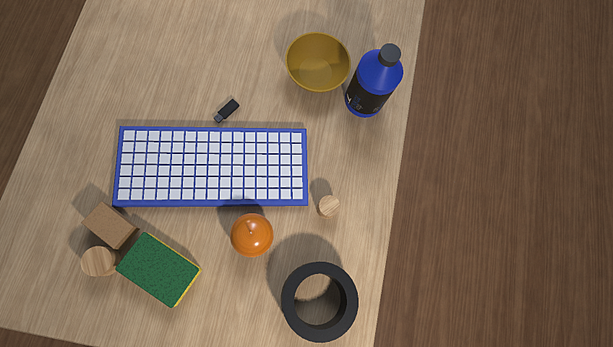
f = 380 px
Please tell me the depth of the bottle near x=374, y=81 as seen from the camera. 56.4 cm
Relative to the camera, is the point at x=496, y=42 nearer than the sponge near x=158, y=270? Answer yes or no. no
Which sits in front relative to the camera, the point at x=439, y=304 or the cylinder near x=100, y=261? the cylinder near x=100, y=261
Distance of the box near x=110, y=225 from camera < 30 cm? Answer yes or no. no
